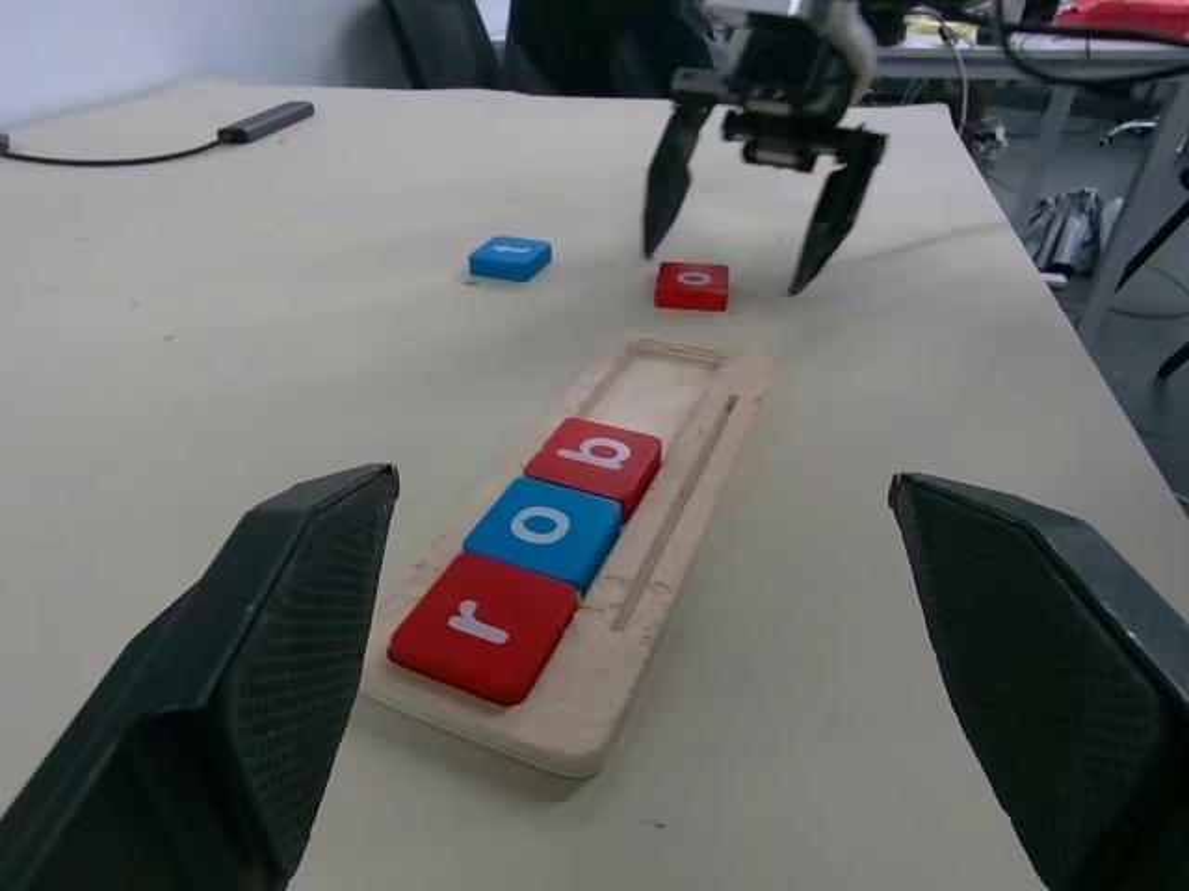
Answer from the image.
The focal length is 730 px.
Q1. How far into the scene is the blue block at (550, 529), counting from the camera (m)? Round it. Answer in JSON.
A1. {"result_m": 0.19}

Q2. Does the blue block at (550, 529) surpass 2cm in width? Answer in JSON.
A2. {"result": true}

